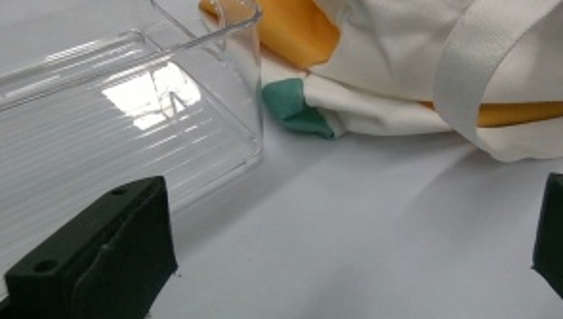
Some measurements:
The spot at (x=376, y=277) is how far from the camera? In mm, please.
approximately 170 mm
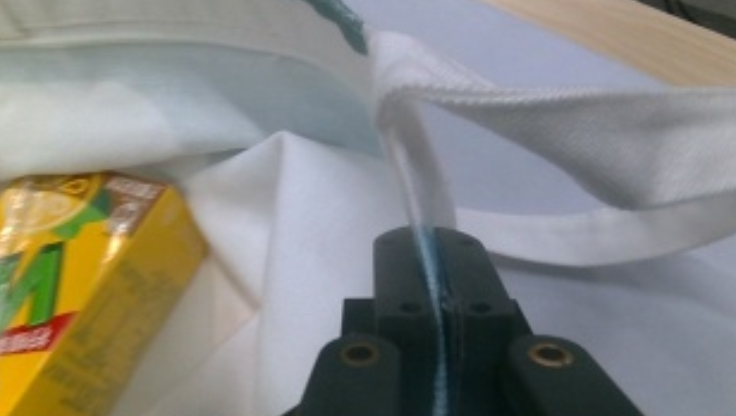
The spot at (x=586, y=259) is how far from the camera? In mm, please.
approximately 188 mm
